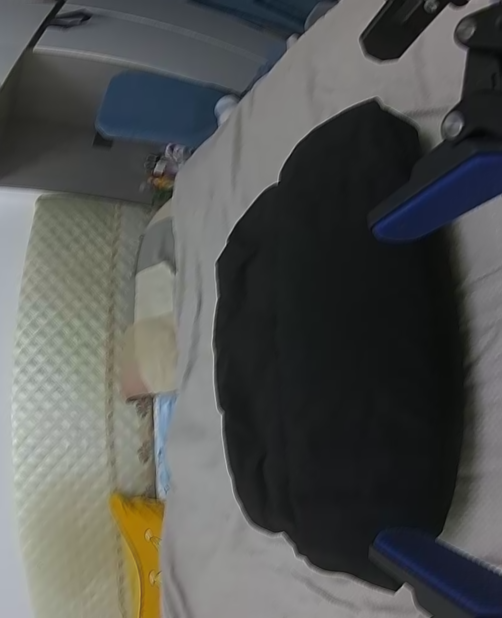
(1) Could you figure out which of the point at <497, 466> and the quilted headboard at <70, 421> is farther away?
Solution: quilted headboard at <70, 421>
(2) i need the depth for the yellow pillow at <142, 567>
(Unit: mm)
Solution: 1018
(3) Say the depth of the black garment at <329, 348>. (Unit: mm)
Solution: 365
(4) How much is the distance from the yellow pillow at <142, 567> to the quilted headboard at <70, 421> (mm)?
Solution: 561
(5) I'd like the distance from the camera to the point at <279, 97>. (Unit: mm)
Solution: 793
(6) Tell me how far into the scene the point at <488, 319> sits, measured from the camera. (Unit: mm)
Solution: 356
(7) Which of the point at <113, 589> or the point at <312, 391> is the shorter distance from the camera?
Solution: point at <312, 391>
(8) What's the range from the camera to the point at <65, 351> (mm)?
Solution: 1253
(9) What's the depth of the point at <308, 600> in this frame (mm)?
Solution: 476
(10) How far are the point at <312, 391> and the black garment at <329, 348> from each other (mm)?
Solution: 46
